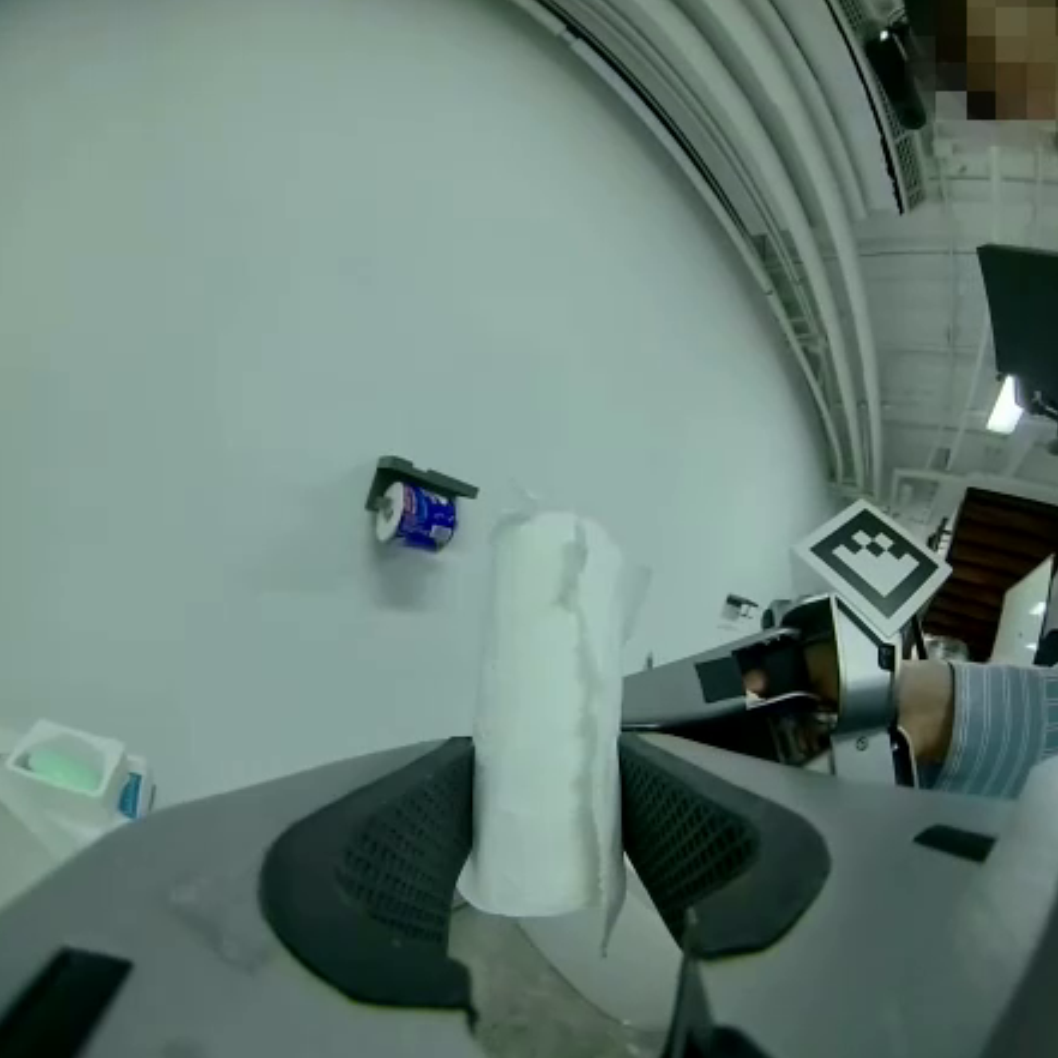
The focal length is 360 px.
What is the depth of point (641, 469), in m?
1.07
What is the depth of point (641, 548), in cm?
114.9
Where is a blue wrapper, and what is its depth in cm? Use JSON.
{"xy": [416, 514], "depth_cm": 55.1}
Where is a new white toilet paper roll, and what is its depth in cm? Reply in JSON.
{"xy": [543, 713], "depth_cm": 9.1}
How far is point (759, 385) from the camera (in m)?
1.53
